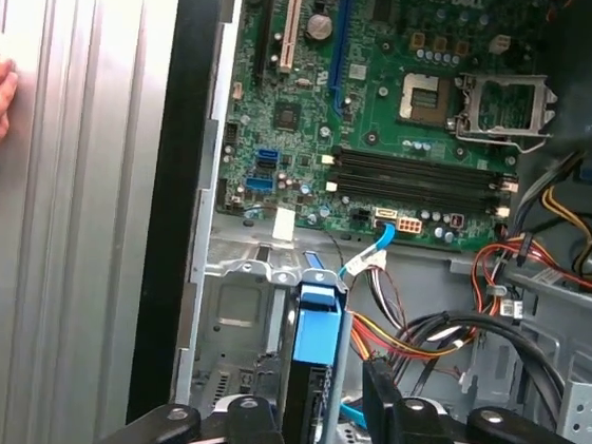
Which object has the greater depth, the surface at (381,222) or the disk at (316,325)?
I think the surface at (381,222).

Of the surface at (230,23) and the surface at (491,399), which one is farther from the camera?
Farther: the surface at (491,399)

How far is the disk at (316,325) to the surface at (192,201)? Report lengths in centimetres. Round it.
It's about 9 centimeters.

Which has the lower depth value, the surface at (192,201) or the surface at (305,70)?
the surface at (192,201)

